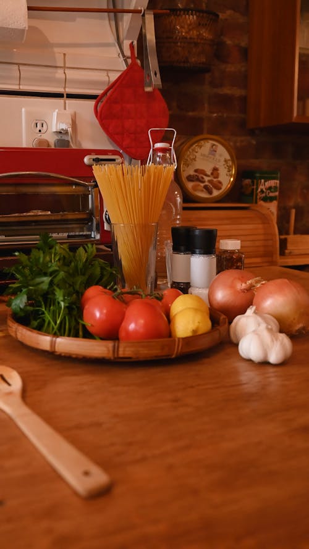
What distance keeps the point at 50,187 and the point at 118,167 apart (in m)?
0.60

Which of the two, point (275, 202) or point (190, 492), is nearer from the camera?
point (190, 492)

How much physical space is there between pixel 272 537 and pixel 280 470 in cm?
9

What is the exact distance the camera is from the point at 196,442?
1.67ft

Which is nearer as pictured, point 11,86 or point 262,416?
point 262,416

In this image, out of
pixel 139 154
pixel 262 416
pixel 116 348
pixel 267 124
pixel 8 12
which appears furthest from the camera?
pixel 267 124

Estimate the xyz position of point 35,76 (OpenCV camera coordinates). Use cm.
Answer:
(-40, -66, 179)

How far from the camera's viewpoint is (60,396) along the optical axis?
62cm

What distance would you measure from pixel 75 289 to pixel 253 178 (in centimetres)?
171

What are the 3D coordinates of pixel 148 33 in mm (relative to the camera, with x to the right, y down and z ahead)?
(-21, -766, 1708)

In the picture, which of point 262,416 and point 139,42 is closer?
point 262,416

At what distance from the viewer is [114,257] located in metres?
1.07

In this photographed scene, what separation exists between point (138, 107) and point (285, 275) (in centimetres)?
84

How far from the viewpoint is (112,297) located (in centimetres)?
78

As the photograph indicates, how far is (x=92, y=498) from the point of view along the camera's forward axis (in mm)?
415

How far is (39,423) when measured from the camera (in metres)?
0.52

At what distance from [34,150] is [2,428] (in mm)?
1146

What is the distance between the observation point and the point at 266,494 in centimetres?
42

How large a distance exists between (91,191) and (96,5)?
0.75 meters

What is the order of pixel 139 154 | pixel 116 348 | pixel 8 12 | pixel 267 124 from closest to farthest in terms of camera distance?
1. pixel 116 348
2. pixel 8 12
3. pixel 139 154
4. pixel 267 124

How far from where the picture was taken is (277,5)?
2164 mm

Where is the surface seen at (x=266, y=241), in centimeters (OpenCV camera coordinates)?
(45, -13, 215)

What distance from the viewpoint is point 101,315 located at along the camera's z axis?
751mm
